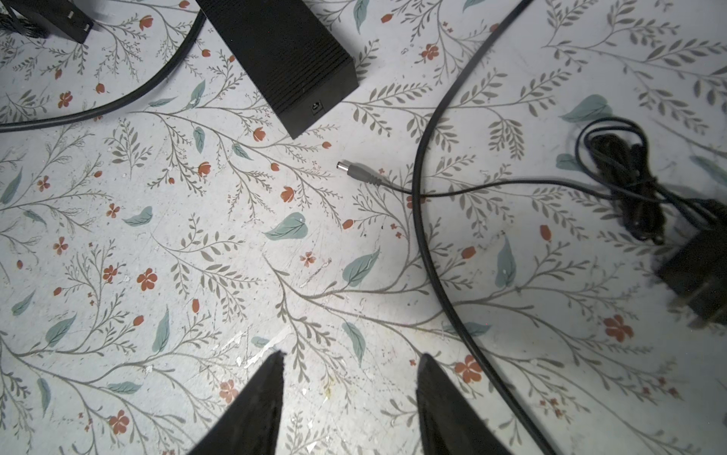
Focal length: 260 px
Side of the small switch port at column 316, row 106 the gripper is on (as seen in the image): right
The grey barrel plug at column 354, row 170 reaches the small switch port at column 316, row 106 after moving, by the camera's directions, 2.8 cm to the left, 4.6 cm up and 0.8 cm forward.
